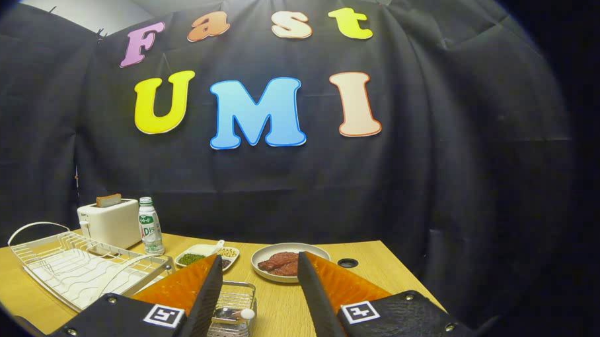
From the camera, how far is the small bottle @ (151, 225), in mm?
~459 mm
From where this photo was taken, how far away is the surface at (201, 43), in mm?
~724 mm
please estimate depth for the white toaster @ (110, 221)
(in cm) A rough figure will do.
~40 cm
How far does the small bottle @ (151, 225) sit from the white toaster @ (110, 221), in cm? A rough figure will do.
~13 cm
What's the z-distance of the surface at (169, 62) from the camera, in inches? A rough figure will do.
~28 in
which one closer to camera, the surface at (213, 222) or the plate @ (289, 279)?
The plate @ (289, 279)
